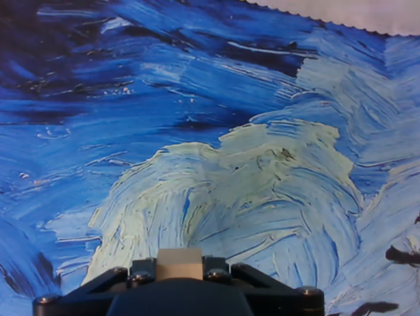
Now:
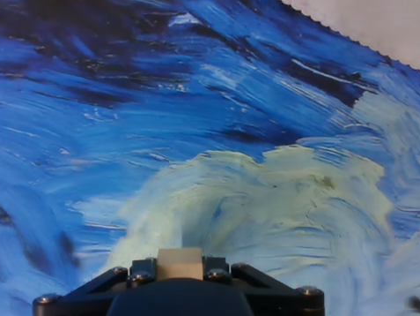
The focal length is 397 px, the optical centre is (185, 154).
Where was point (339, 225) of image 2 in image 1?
[306, 193]
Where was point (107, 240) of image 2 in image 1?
[84, 252]
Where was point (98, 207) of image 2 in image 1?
[69, 223]
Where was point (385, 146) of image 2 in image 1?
[335, 108]
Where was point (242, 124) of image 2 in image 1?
[193, 114]
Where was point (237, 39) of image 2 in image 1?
[170, 32]
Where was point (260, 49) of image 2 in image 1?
[195, 39]
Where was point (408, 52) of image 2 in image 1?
[338, 12]
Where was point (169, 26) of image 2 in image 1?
[102, 34]
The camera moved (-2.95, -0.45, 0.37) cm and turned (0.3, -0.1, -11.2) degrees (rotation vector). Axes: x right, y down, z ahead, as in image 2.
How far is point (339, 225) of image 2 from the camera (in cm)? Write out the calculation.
Same point in image 1: (306, 193)
Lens distortion: small
Corrected for the turn = (306, 193) rotated by (-0.3, 0.1, 11.2) degrees = (297, 218)
Parallax in x = 297 - 339 = -42 px
Pixels from centre = 297 - 185 = 112 px
Depth = (focal length * move right - pixels from centre * move ahead) / parallax = (397 * (-2.95) - 112 * 0.37) / (-42) = (-1171.15 - 41.44) / (-42) = -1212.59 / (-42) = 28.9 cm
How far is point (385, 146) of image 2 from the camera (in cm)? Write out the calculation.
Same point in image 1: (335, 108)
Lens distortion: small
Corrected for the turn = (335, 108) rotated by (-0.3, 0.1, 11.2) degrees = (342, 140)
Parallax in x = 342 - 385 = -43 px
Pixels from centre = 342 - 185 = 157 px
Depth = (focal length * move right - pixels from centre * move ahead) / parallax = (397 * (-2.95) - 157 * 0.37) / (-43) = (-1171.15 - 58.09) / (-43) = -1229.24 / (-43) = 28.6 cm
